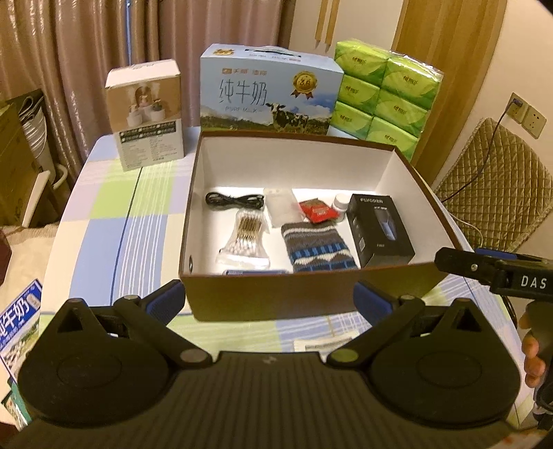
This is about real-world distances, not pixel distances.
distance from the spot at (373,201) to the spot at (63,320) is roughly 43 centimetres
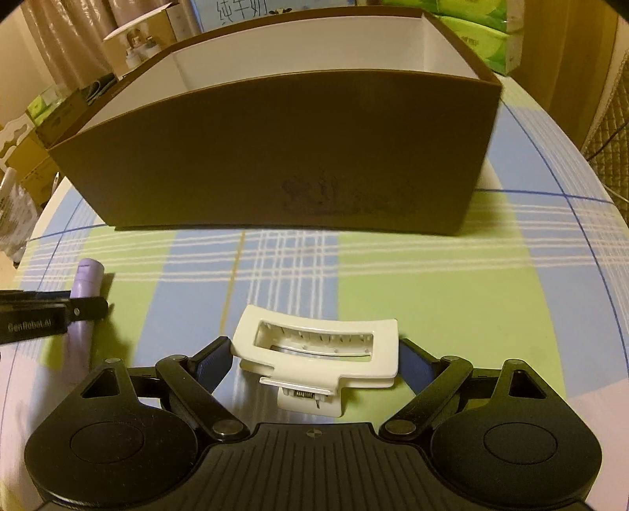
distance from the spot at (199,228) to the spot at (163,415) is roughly 21 centimetres
